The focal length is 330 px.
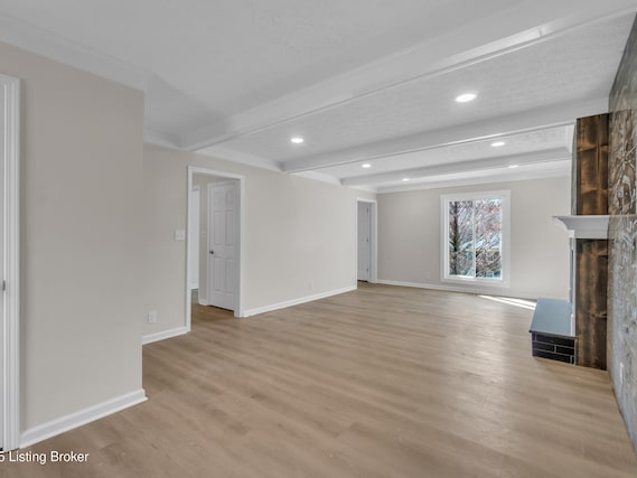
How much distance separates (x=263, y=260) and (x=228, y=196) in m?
1.11

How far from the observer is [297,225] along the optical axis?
222 inches

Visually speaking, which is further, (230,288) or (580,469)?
(230,288)

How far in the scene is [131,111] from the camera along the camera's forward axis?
7.65ft

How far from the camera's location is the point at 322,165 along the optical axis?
4843mm

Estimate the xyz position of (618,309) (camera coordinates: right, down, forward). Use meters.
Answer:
(2.12, 0.50, 2.29)

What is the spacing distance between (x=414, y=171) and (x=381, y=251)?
281 cm

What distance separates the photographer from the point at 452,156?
4.71 meters

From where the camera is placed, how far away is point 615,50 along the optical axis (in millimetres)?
2080

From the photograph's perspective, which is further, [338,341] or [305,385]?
[338,341]

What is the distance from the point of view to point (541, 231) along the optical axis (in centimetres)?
590

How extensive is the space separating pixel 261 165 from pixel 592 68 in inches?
153

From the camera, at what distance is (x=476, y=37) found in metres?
1.81

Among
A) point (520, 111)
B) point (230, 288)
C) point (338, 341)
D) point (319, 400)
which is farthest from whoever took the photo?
point (230, 288)

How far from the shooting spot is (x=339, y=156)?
462 centimetres

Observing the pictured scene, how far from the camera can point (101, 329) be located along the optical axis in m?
2.21

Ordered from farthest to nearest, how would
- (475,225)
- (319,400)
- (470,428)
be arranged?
(475,225) → (319,400) → (470,428)

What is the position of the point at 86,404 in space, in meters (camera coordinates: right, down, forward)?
(-1.50, 1.07, 2.14)

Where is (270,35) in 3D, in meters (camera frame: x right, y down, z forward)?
(-0.29, -1.22, 1.97)

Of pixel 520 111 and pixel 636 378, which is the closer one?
pixel 636 378

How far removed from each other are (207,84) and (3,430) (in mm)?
2567

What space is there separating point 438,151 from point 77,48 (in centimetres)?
394

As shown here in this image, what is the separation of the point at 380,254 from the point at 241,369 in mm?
5637
